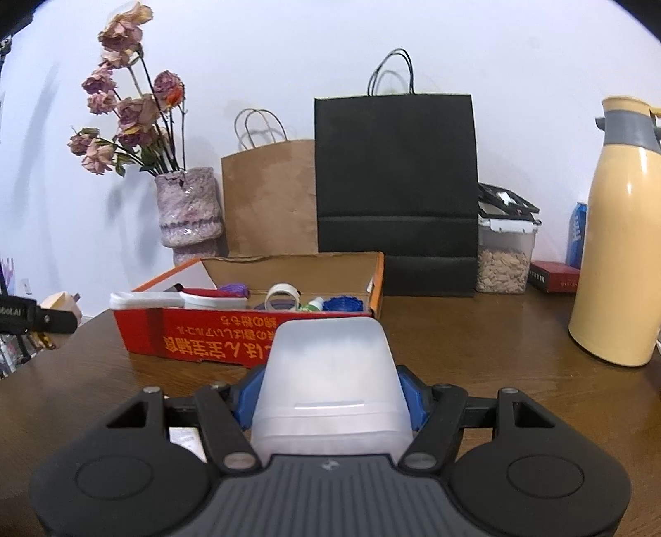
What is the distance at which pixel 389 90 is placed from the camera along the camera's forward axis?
46.6 centimetres

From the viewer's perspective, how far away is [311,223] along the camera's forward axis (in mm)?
514

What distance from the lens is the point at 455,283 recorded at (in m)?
0.46

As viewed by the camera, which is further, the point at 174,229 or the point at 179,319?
the point at 174,229

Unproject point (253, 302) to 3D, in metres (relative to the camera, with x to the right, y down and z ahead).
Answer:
(-0.128, 0.007, 0.488)

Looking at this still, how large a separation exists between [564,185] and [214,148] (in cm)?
73.2

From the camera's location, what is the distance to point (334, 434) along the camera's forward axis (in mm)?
80

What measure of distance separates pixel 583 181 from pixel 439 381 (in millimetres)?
547

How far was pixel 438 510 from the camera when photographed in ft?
0.14

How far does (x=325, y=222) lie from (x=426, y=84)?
1.096 feet

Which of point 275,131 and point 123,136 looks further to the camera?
point 275,131

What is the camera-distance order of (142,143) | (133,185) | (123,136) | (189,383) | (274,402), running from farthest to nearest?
(133,185)
(142,143)
(123,136)
(189,383)
(274,402)

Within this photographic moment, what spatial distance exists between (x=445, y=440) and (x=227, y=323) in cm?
25.7

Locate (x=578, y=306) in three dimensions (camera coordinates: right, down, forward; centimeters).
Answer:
(31.2, 1.0, 29.7)

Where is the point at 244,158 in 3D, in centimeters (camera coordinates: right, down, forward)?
(-16.7, -26.6, 52.4)

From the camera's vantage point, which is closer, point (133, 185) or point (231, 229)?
point (231, 229)

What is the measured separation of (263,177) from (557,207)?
22.80 inches

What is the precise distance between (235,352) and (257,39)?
0.62m

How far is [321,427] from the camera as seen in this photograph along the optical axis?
0.269 ft

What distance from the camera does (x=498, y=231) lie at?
0.41 m

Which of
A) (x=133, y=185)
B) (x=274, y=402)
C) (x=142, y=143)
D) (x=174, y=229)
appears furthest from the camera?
(x=133, y=185)

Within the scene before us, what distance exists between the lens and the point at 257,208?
53.4 cm

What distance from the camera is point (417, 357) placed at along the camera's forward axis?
1.032ft
